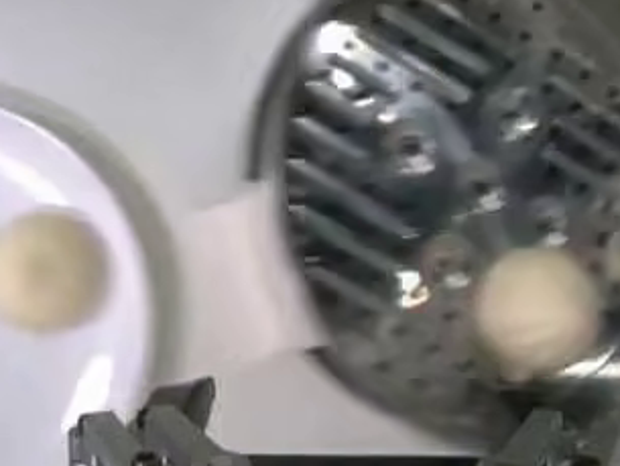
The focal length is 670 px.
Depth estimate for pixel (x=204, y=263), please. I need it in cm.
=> Estimated at 50.9 centimeters.
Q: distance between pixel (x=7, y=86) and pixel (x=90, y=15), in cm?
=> Estimated: 8.2 centimeters.
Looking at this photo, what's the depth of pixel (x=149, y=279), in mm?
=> It's about 497 millimeters away.
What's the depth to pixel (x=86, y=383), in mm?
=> 483 millimeters, roughly.
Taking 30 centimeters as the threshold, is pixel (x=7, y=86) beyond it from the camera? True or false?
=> True.
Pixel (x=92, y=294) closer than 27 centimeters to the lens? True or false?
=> False.
